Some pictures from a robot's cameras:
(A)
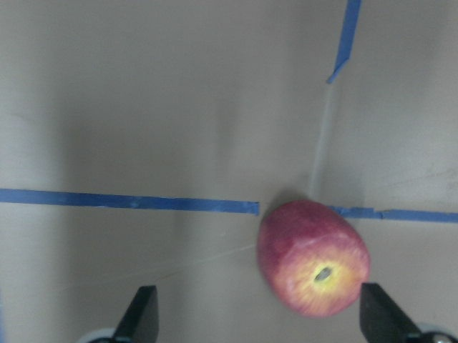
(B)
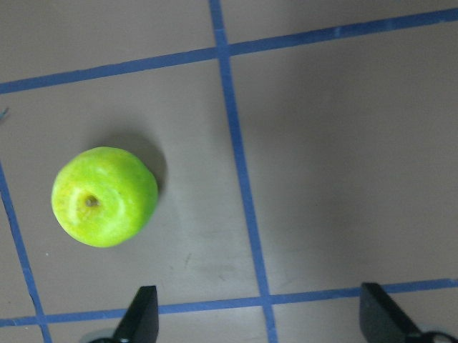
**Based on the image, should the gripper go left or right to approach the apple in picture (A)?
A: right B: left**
A: right

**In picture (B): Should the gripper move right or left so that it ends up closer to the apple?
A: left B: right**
A: left

